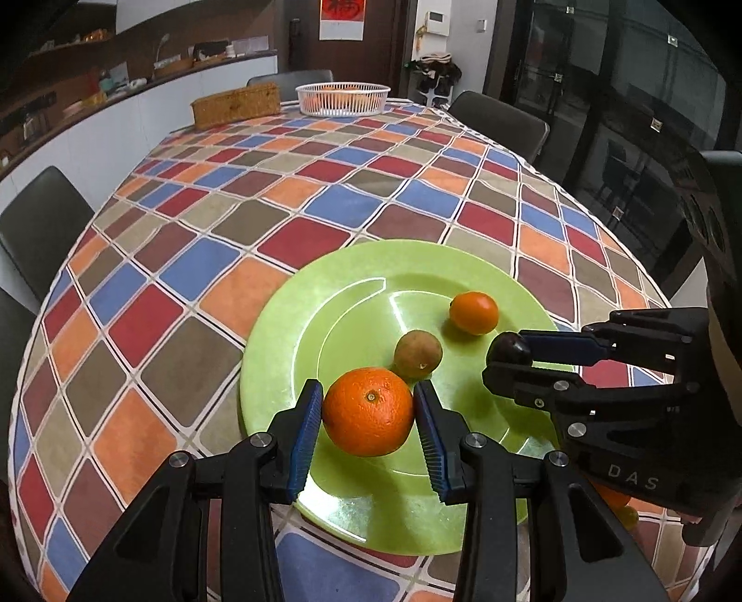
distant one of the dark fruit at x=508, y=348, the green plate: the green plate
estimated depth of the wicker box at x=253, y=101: 57.8 centimeters
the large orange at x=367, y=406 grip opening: 3.7 centimeters
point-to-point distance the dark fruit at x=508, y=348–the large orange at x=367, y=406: 8.5 centimeters
